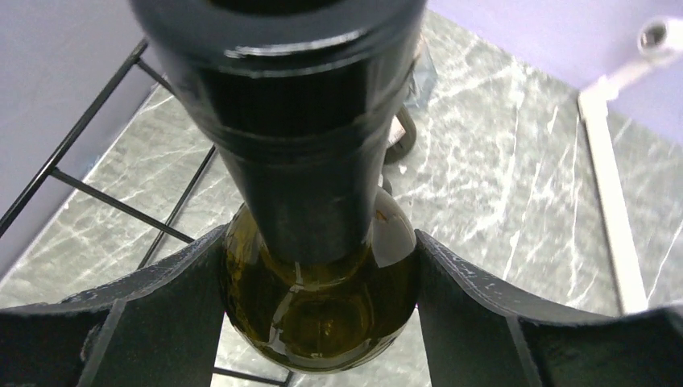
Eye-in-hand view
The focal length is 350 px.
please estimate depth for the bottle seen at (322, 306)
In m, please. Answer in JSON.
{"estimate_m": 0.11}
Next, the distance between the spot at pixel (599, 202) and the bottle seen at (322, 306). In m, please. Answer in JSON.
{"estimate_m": 0.55}
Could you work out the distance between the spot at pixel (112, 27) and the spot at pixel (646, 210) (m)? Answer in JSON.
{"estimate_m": 0.73}
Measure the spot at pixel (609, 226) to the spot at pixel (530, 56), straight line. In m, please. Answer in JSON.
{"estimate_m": 0.28}
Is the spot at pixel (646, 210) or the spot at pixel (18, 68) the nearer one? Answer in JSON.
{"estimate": "spot at pixel (18, 68)"}
